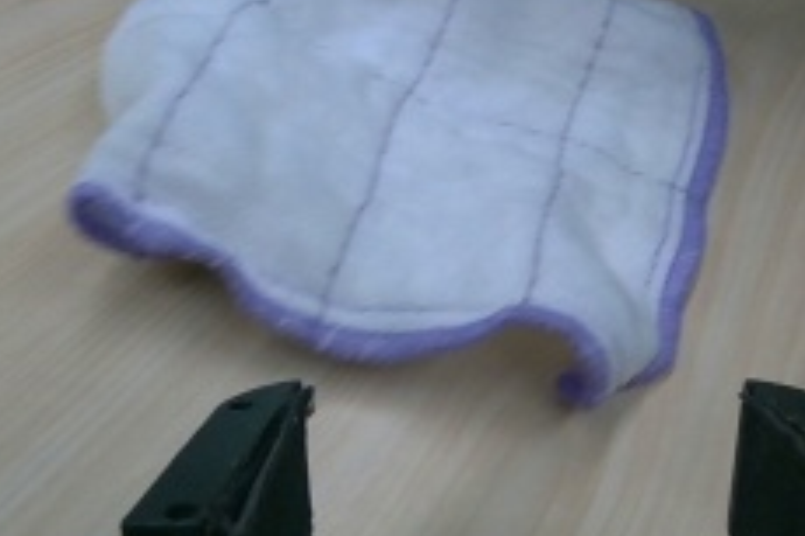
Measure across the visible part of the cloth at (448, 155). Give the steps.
Real size ≈ 15.9 cm
Opposite edges: (102, 87), (703, 206)
Size in pixels = sqrt((703 - 102)^2 + (206 - 87)^2) = 613 px
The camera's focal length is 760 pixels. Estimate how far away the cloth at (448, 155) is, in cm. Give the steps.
Distance = focal length * real size / size in pixels = 760 * 15.9 / 613 = 19.7 cm
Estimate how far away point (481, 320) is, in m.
0.163
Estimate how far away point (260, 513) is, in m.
0.077
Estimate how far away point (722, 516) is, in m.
0.156
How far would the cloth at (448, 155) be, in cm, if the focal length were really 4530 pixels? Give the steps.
Distance = focal length * real size / size in pixels = 4530 * 15.9 / 613 = 117.5 cm
